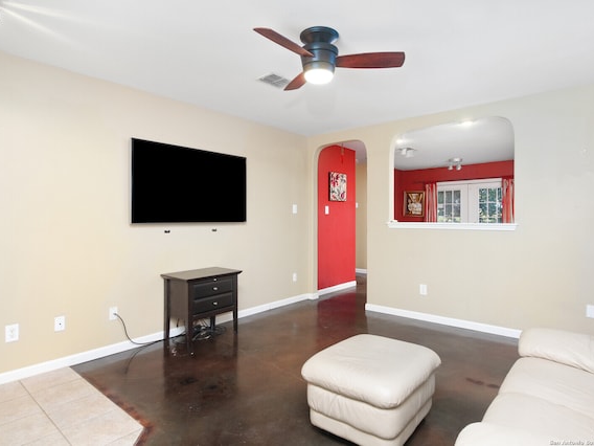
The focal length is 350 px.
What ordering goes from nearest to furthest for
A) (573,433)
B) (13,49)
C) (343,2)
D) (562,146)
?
1. (573,433)
2. (343,2)
3. (13,49)
4. (562,146)

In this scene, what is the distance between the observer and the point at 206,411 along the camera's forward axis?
2.22 metres

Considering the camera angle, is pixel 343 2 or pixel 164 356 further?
pixel 164 356

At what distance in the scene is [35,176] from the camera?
2813 millimetres

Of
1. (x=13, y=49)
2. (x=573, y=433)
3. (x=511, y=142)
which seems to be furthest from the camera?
(x=511, y=142)

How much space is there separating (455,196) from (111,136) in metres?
7.39

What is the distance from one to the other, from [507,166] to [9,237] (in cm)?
831

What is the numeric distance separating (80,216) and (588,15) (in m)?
3.94

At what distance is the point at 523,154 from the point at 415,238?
4.73ft

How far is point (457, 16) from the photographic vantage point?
2146mm

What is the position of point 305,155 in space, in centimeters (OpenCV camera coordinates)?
(14, -102, 530)

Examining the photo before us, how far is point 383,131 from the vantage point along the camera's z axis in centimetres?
448

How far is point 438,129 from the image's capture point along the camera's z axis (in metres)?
4.99

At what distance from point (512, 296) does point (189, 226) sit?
3469mm

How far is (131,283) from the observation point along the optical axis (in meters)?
3.37

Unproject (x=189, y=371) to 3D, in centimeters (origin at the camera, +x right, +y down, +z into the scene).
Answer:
(-85, 118, 282)

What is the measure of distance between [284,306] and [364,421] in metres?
3.16

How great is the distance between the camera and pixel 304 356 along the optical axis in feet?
10.2

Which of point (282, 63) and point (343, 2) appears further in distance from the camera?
point (282, 63)

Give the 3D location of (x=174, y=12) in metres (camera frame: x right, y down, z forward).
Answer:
(-0.74, -1.27, 2.14)

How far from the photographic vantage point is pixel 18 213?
2.74m

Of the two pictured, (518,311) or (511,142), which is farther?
(511,142)

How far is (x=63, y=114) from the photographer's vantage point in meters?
2.96
